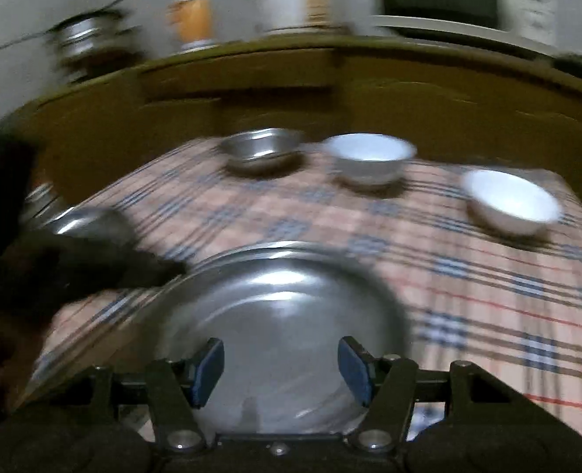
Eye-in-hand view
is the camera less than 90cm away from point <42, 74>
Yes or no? no
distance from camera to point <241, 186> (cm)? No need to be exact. ~52cm
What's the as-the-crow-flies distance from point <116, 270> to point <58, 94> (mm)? ~1214mm
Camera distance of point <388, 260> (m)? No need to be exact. ~0.34m
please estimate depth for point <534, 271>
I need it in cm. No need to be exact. ~30cm
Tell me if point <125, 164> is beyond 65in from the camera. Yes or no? no
